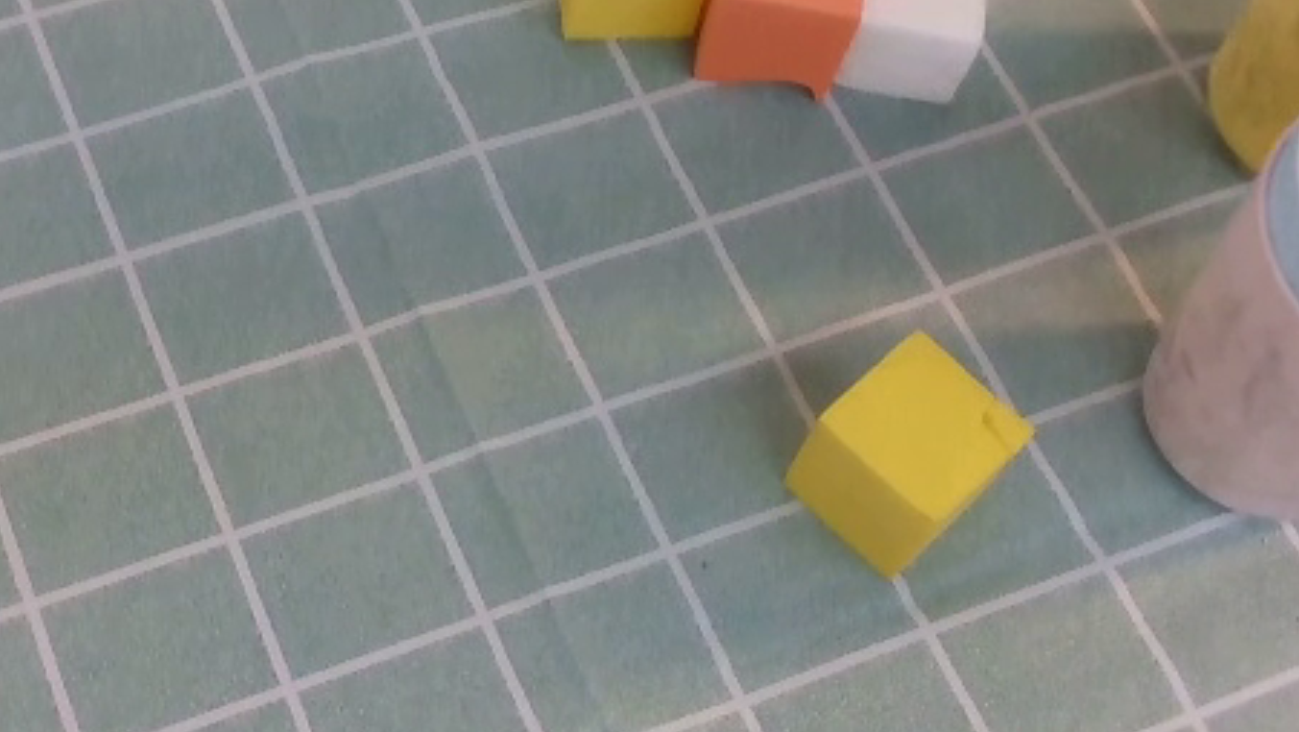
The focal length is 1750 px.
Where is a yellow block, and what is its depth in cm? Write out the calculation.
Location: (911, 448)
Edges: (829, 527), (976, 380)
Apparent span = √((976 − 829)² + (527 − 380)²) = 208 px
Real span ≈ 4.7 cm
Depth = focal length × real span / apparent span = 1750 × 4.7 / 208 = 39.5 cm
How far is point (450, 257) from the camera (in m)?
0.446
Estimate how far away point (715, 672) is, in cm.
40.1
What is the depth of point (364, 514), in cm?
41.4
